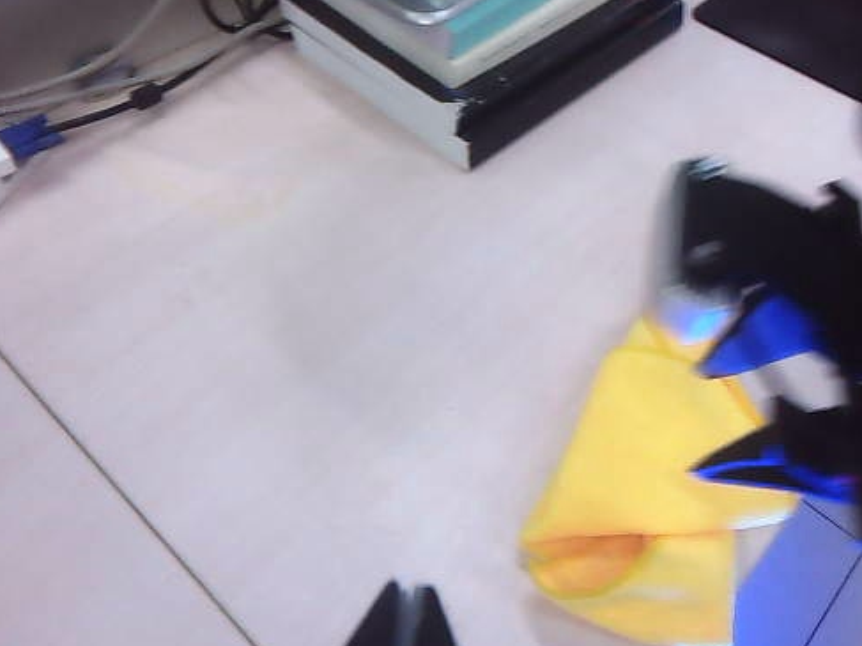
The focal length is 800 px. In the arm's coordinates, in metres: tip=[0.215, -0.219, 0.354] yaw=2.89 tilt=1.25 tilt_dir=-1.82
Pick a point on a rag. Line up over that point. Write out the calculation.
Rag: pixel (650, 507)
Spot straight below the gripper: below the image
Error right in the image ≈ 0.093 m
Error up in the image ≈ 0.163 m
Image right, in the arm's axes = (cos(yaw), sin(yaw)) = (cos(2.89), sin(2.89)) = (-0.969, 0.249)
Image up, in the arm's axes = (-sin(yaw), cos(yaw)) = (-0.249, -0.969)
Move = error right * image right + error up * image up = 0.093 * (-0.969, 0.249) + 0.163 * (-0.249, -0.969) = (-0.131, -0.135) m
Target = tip + move = (0.215, -0.219) + (-0.131, -0.135) = (0.084, -0.354) m
Distance to move = sqrt((-0.131)^2 + (-0.135)^2) = 0.188 m
Lined up before moving (within 0.02 m)? 0.188 >= 0.02, so no
